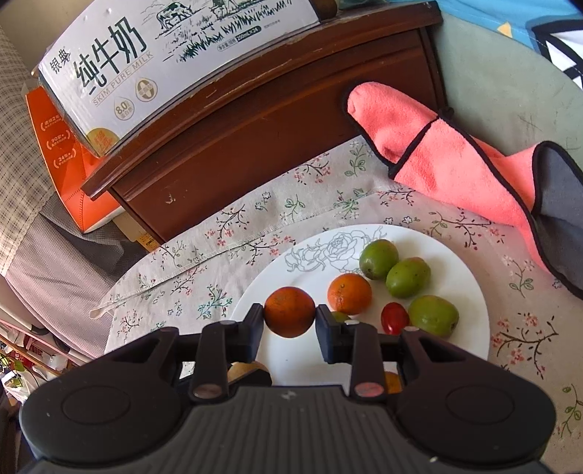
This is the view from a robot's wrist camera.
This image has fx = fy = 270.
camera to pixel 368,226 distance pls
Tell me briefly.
24.6 cm, roughly.
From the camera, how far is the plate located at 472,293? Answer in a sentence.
Its depth is about 16.0 cm.
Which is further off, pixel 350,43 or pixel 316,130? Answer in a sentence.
Pixel 316,130 is further.
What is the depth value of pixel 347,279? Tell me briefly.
19.6 cm or so.
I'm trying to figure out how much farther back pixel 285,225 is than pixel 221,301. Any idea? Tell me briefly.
4.8 cm behind.
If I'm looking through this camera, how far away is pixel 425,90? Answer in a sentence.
That's 27.8 cm.
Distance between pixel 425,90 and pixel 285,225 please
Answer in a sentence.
I get 24.8 cm.
